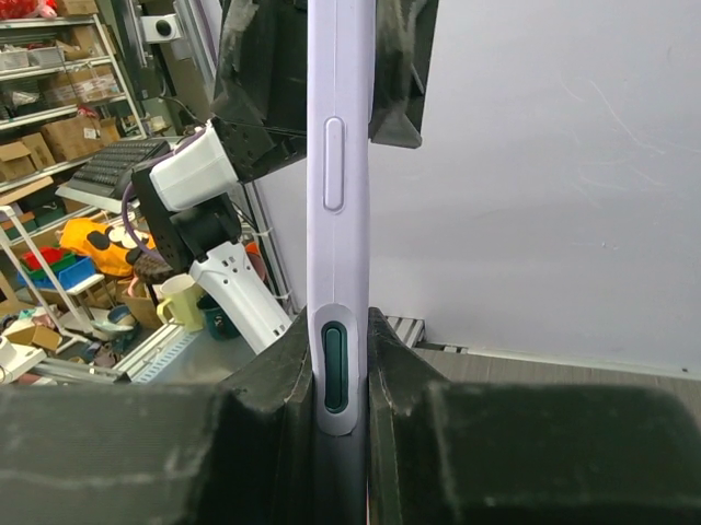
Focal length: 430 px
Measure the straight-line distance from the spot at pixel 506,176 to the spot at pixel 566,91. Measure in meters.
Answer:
~0.133 meters
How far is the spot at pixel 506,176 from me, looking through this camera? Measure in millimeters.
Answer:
~619 millimeters
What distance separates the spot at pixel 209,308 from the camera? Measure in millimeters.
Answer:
~875 millimeters
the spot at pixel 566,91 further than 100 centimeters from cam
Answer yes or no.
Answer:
no
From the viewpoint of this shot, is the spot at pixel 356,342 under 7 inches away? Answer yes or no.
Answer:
yes
